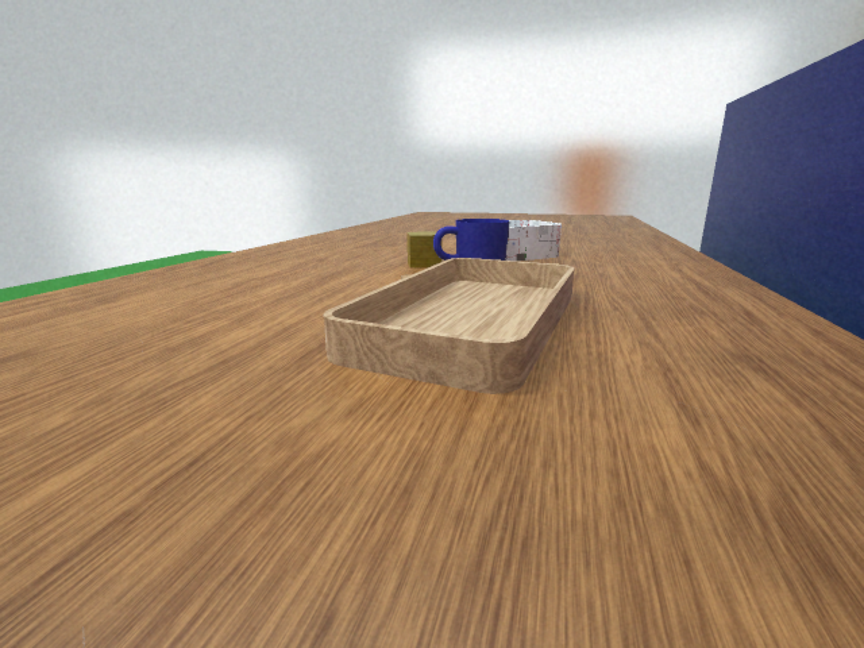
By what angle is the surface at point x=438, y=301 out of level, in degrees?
0
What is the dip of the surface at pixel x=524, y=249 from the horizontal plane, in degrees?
90
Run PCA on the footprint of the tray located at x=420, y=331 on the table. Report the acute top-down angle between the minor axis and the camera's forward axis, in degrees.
66
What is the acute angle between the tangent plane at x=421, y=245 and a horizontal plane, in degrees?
90
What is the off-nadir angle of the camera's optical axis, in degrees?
72
